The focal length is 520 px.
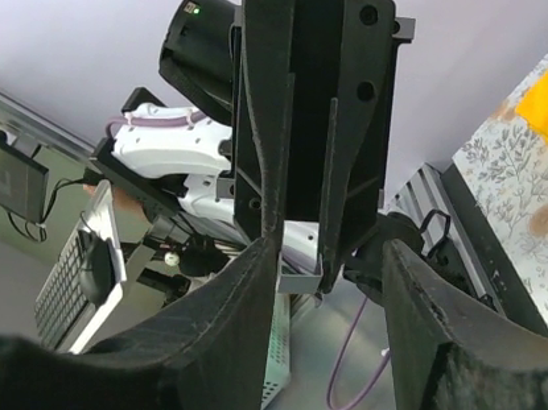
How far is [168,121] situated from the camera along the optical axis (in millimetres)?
468

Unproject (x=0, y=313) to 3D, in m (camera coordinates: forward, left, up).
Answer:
(1.902, 0.938, -0.372)

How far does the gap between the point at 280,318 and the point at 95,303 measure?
0.318 m

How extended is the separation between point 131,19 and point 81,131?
0.209 meters

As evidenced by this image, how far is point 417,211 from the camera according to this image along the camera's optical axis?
77.2 centimetres

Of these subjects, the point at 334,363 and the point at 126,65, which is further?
the point at 126,65

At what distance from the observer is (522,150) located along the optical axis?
61.8cm

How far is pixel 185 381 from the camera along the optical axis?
6.4 centimetres

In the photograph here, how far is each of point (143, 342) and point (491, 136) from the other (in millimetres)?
711

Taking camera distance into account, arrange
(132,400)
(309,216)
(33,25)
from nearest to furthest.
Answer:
(132,400), (309,216), (33,25)

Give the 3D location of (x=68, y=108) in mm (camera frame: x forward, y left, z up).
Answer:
(853, 325, 154)

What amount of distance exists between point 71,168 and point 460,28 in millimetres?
652

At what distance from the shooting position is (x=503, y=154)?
64.8cm

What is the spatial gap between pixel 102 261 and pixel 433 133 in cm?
54.8

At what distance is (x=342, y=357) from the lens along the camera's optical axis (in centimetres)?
74.1

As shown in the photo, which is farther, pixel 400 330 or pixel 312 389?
pixel 312 389

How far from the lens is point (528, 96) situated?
1.865 feet

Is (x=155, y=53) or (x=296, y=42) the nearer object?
(x=296, y=42)

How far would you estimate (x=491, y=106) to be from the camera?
0.781 m

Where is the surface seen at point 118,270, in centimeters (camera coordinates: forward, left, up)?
(77.8, 22.3, -9.5)

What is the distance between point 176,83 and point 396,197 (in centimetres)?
60.0

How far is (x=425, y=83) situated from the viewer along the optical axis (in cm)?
77.5

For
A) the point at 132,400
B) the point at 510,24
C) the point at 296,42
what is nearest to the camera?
the point at 132,400
